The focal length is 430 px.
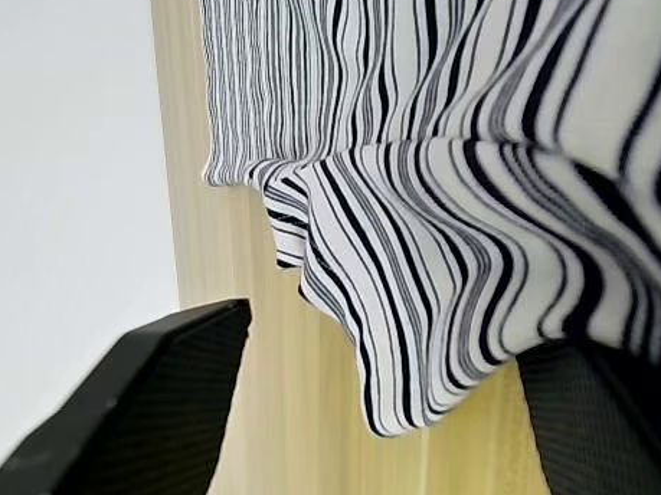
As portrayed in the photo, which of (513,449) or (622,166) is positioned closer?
(622,166)

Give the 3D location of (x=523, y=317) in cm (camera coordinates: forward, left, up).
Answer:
(7.0, -3.2, -1.2)

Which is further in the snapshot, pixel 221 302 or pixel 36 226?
pixel 36 226

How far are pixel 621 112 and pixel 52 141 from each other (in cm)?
67.8

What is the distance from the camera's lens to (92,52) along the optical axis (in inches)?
22.97

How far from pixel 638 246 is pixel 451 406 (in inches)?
1.92

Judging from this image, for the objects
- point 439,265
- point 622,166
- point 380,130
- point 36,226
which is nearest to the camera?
point 622,166

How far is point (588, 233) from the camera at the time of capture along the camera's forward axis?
0.067 meters

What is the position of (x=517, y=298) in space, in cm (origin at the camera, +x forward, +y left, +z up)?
(7.1, -3.2, -0.9)

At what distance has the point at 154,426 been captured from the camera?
6.6cm

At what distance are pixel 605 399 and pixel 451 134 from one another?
63 mm

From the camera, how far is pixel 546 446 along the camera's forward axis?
7.2cm

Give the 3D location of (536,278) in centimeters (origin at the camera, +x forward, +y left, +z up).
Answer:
(6.8, -3.4, -0.5)

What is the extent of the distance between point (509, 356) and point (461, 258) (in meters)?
0.021

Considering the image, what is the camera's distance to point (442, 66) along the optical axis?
0.103m

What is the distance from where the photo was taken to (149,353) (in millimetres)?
68

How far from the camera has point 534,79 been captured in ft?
0.240

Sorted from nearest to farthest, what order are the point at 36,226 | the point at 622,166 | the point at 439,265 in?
the point at 622,166, the point at 439,265, the point at 36,226

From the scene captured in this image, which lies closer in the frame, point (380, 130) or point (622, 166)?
point (622, 166)

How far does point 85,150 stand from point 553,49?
2.139ft

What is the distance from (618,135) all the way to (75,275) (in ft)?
2.309

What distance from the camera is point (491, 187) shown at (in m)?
0.084

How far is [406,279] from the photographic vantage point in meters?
0.092
